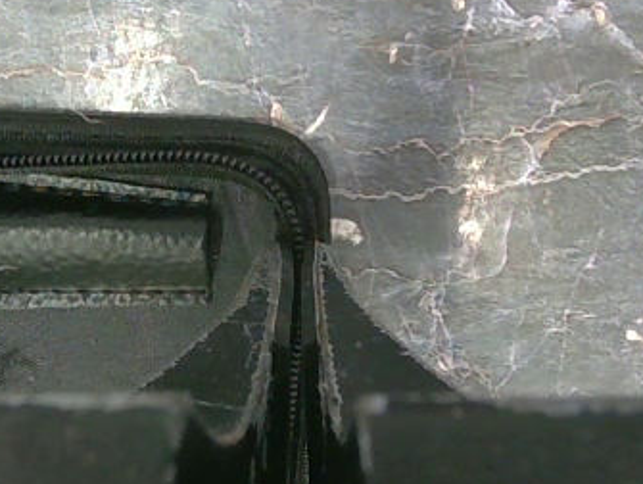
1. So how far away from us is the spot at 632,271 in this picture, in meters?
I'd say 0.156 m.
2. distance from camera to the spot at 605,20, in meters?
Depth: 0.141 m.
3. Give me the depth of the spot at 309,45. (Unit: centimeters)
I'd say 14.6 cm.
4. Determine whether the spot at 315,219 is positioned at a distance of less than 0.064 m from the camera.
no
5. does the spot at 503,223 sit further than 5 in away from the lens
yes
